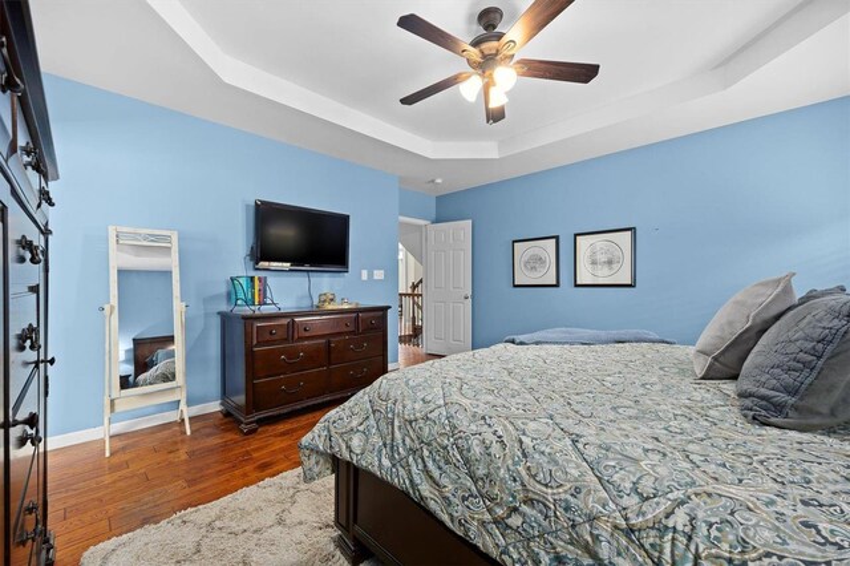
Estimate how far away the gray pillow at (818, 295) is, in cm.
131.2
